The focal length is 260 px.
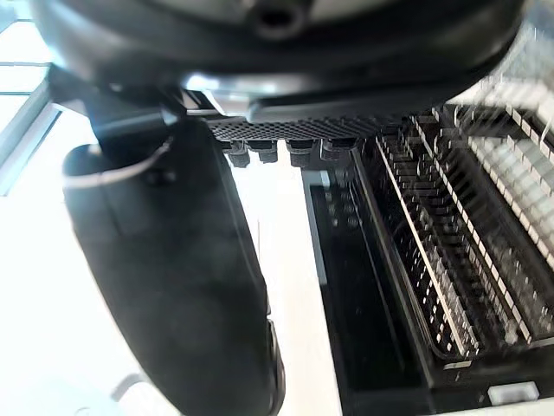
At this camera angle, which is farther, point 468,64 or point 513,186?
point 513,186

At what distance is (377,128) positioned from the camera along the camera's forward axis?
0.083 metres

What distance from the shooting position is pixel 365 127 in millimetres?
84

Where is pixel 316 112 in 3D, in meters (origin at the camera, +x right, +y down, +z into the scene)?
(0.009, -0.024, 0.063)

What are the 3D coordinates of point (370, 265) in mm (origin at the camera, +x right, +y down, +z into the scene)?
(116, 71, 338)

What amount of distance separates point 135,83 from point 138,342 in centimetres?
5.3

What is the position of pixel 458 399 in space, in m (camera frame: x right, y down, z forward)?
(0.182, 0.193, 0.263)

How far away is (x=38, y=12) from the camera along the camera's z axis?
0.140 ft

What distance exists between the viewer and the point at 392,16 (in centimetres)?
4.2

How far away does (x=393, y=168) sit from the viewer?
1.587 ft

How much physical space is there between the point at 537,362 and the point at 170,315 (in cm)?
42.4

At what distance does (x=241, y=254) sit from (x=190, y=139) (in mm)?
28

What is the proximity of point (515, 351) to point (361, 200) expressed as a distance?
0.840 ft

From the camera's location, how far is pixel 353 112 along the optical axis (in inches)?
2.49

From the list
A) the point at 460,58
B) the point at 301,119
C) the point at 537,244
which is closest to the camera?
the point at 460,58

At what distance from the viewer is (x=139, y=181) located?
0.166 feet

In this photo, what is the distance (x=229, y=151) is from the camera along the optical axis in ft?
0.373

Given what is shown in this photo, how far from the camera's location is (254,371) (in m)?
0.068

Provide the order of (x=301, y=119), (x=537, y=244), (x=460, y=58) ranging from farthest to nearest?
(x=537, y=244)
(x=301, y=119)
(x=460, y=58)

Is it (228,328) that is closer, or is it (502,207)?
(228,328)

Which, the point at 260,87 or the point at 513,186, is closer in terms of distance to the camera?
the point at 260,87

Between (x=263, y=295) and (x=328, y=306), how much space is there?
23.8 centimetres

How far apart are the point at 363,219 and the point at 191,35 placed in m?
0.366
